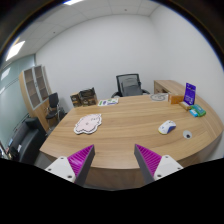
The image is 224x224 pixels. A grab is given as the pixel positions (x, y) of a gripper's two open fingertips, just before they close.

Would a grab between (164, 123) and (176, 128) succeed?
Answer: Yes

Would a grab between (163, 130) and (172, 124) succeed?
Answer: No

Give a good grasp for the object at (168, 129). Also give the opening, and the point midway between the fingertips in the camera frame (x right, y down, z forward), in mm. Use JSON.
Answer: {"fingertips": [[161, 124], [169, 134]], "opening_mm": 89, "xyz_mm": [290, 94, 405]}

